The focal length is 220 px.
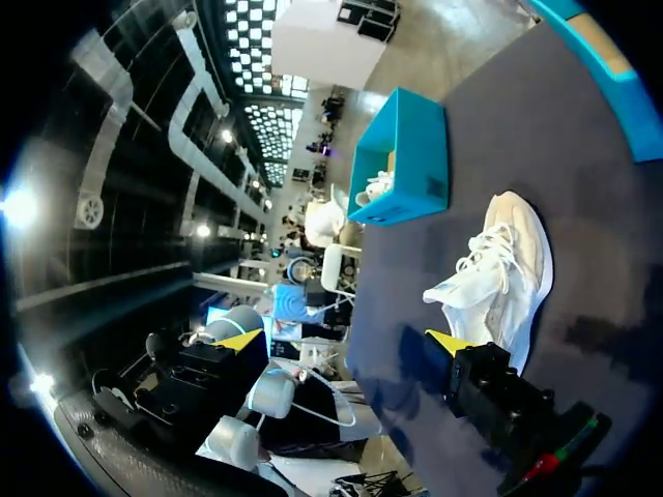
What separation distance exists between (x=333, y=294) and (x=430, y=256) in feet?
7.896

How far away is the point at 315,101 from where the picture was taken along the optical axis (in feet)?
19.049

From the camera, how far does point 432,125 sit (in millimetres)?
426

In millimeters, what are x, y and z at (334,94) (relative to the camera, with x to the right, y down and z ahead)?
(-387, -5099, 5583)

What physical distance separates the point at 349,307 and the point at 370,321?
8.687 ft

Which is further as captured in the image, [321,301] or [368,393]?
[321,301]

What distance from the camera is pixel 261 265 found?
23.284 feet

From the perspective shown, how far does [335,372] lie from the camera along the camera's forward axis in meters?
4.049

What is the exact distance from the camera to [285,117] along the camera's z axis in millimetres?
6315

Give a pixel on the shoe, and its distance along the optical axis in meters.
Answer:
(499, 271), 0.193 meters

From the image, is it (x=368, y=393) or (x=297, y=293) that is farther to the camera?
(x=297, y=293)

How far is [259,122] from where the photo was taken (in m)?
6.418

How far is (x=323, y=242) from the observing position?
249.3 cm

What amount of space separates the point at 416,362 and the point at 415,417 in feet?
0.476

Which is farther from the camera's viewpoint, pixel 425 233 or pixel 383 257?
pixel 383 257

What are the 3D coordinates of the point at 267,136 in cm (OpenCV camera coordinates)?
(-290.5, -439.0, 684.6)

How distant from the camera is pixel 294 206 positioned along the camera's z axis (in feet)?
23.950

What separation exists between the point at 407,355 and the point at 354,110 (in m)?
6.334
